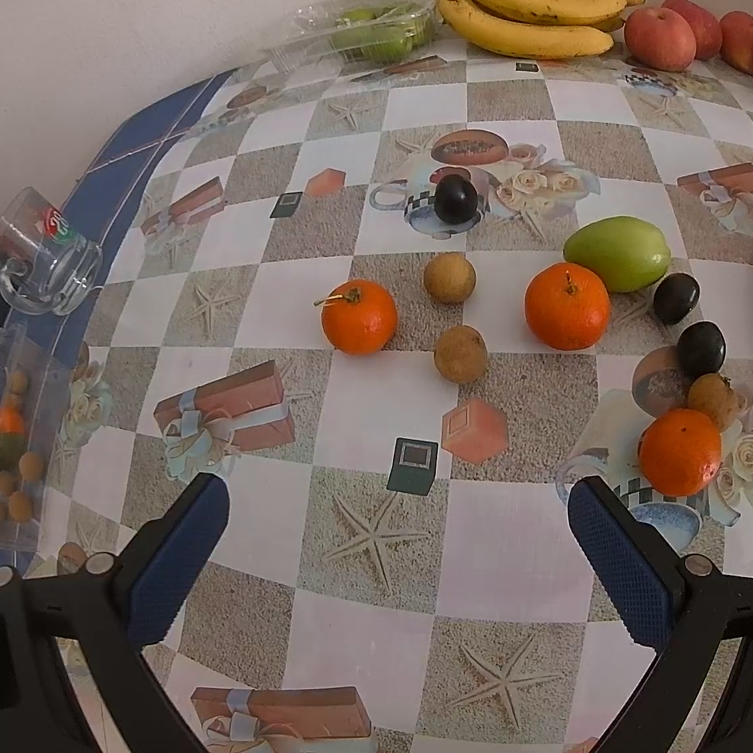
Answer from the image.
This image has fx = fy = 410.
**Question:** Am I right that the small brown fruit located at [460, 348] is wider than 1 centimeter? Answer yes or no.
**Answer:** Yes.

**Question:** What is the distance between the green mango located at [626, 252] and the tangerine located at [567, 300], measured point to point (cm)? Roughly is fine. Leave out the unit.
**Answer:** 4

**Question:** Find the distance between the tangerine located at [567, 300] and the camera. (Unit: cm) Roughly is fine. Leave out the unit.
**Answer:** 16

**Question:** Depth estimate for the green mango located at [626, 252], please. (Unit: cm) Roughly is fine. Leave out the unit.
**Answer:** 16

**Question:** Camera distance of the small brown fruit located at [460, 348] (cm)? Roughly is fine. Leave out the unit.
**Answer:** 18

